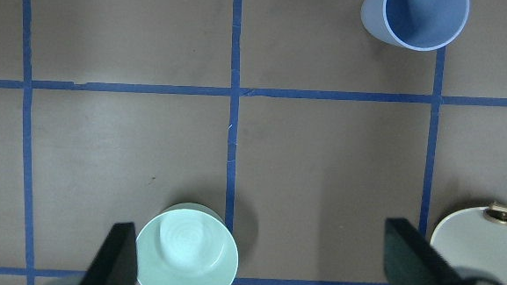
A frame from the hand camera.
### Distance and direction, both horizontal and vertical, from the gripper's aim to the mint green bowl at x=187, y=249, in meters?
left: 0.062 m, down: 0.185 m

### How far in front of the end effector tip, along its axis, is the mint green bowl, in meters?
about 0.323 m

